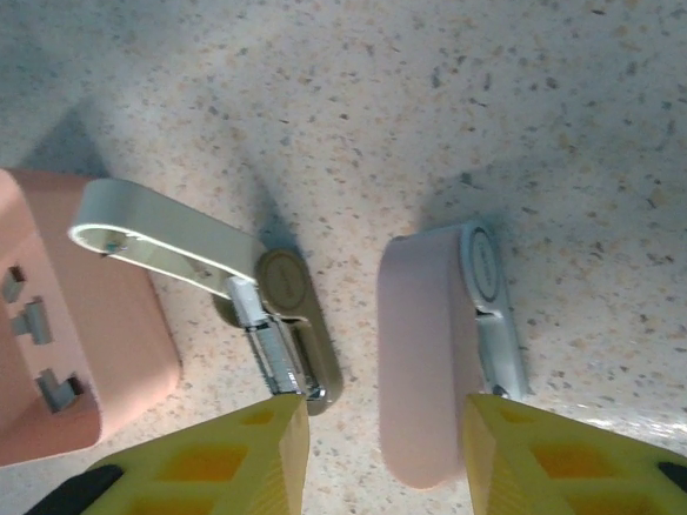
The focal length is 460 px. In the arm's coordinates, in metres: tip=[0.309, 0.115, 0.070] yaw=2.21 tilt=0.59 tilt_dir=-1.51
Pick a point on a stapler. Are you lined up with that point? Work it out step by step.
Stapler: at (126, 222)
Going straight down, the gripper lands at: (433, 371)
Error right in the picture ≈ -0.078 m
Error up in the picture ≈ 0.036 m
Picture right, in the arm's axes = (cos(yaw), sin(yaw)) = (cos(2.21), sin(2.21)) = (-0.597, 0.803)
Picture up, in the arm's axes = (-sin(yaw), cos(yaw)) = (-0.803, -0.597)
Move = error right * picture right + error up * picture up = -0.078 * (-0.597, 0.803) + 0.036 * (-0.803, -0.597) = (0.018, -0.084) m
New position = tip + move = (0.309, 0.115) + (0.018, -0.084) = (0.327, 0.031) m
Distance to move = sqrt(0.018^2 + (-0.084)^2) = 0.086 m
Lined up (within 0.02 m)? 0.086 >= 0.02, so no
